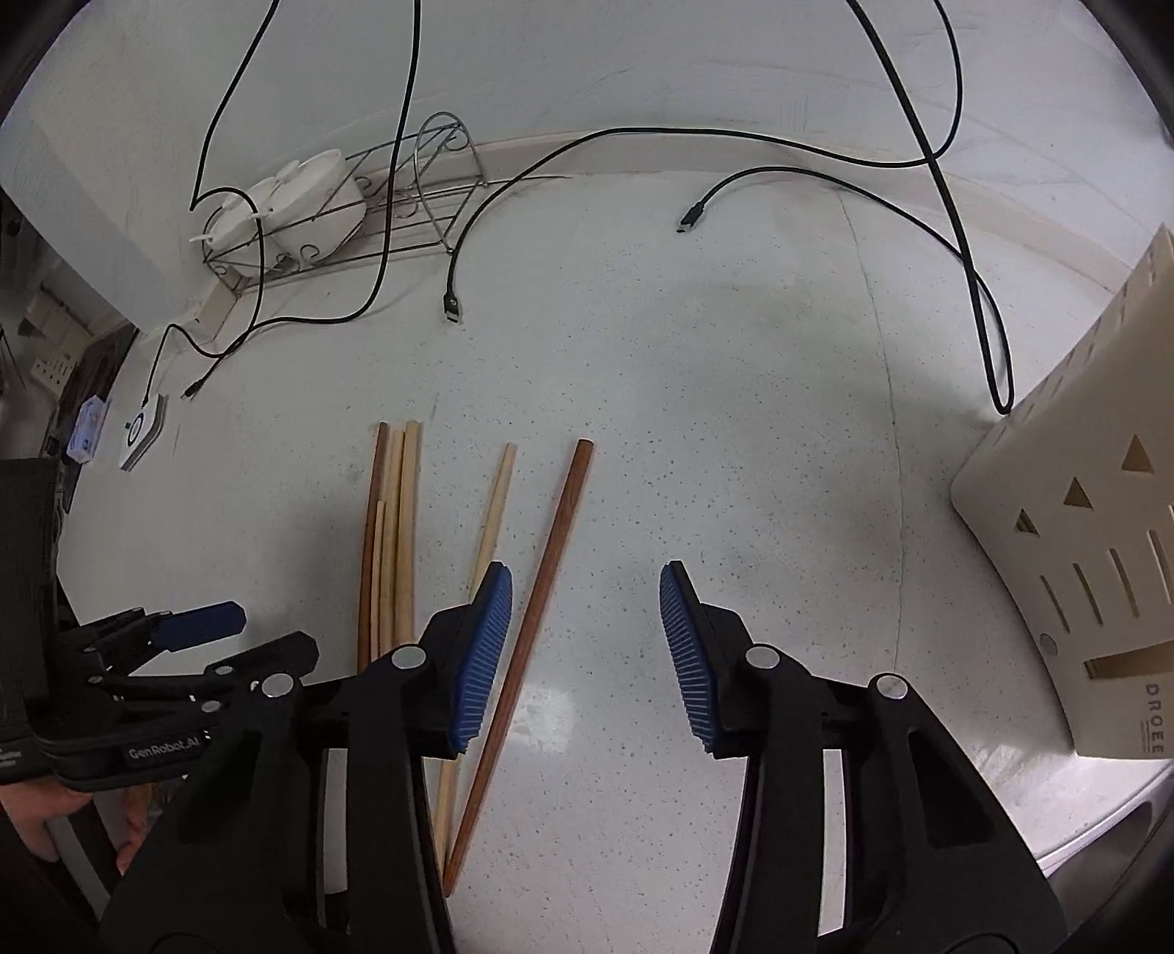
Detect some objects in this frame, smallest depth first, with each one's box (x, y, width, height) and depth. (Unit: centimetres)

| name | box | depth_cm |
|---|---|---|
| light wooden chopstick | [433, 443, 84, 432] | 16.9 |
| white ceramic bowl | [266, 150, 102, 114] | 27.7 |
| white ceramic bowl | [204, 177, 80, 101] | 29.5 |
| metal wire rack | [203, 112, 286, 184] | 34.7 |

